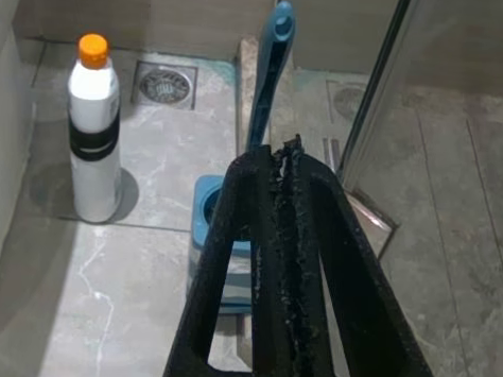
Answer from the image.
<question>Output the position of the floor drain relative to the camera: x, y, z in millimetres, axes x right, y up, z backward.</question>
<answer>(-63, 178, -987)</answer>
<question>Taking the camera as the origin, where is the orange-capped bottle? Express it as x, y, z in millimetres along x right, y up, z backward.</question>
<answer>(-122, 82, -724)</answer>
